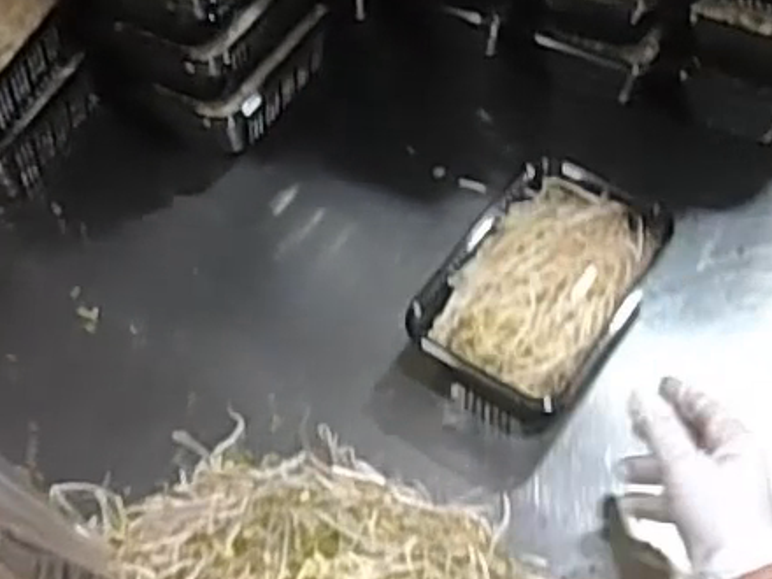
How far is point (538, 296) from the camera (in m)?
0.708
